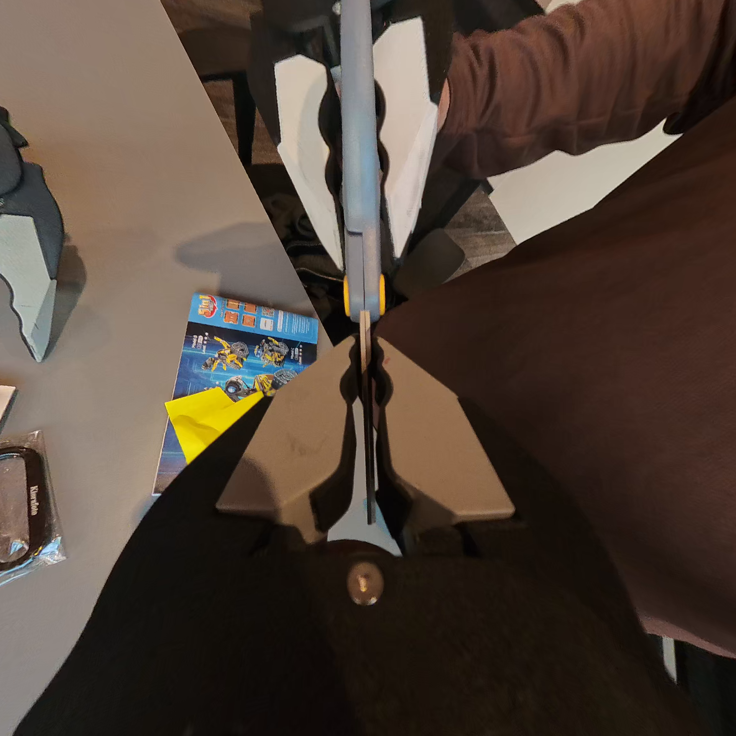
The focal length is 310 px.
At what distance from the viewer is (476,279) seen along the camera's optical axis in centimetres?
29.9

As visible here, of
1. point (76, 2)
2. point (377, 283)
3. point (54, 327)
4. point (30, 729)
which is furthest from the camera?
point (76, 2)

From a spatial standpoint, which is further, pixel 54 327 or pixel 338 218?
pixel 54 327

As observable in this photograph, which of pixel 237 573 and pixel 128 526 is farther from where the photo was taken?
pixel 128 526

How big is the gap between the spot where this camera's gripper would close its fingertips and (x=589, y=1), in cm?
27.7

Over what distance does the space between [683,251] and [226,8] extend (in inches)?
107.74

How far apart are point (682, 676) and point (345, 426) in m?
1.370

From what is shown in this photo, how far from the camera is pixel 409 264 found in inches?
22.78

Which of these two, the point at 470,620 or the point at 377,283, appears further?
the point at 377,283

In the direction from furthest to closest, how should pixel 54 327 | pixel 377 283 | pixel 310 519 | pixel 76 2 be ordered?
pixel 76 2 > pixel 54 327 > pixel 377 283 > pixel 310 519

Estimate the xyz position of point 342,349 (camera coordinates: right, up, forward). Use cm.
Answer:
(-1.0, 0.7, 11.8)

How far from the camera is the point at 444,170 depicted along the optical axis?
27.22 inches

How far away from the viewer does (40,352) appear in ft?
0.753

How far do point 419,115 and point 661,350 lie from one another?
0.172m

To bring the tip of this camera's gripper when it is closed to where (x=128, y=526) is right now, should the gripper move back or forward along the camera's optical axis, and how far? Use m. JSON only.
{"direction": "forward", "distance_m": 0.071}

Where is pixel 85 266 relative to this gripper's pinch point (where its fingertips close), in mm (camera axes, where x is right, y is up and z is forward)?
(-249, 74, 120)

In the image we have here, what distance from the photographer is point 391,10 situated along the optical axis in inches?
5.25

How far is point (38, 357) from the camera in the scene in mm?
229

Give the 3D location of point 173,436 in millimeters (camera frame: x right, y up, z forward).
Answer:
(-160, -56, 254)

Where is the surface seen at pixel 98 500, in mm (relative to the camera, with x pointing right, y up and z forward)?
(-193, -95, 221)

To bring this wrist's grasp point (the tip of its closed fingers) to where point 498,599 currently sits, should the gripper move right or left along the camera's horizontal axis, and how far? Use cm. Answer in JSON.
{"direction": "right", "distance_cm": 2.1}

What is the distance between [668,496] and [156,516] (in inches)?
7.84

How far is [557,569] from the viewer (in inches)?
2.18

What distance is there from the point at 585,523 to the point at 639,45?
0.321 m

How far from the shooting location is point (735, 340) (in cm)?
14.8

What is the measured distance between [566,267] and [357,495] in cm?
26.8

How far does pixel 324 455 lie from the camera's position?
7.6cm
